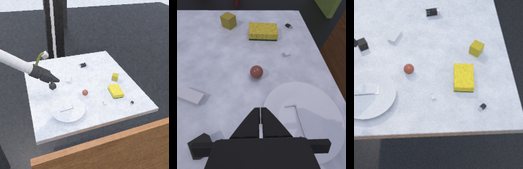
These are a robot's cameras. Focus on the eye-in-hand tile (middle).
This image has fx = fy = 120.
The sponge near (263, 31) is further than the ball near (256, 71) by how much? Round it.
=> 10 cm
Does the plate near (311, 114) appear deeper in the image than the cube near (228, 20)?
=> No
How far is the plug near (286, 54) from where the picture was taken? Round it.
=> 42 cm
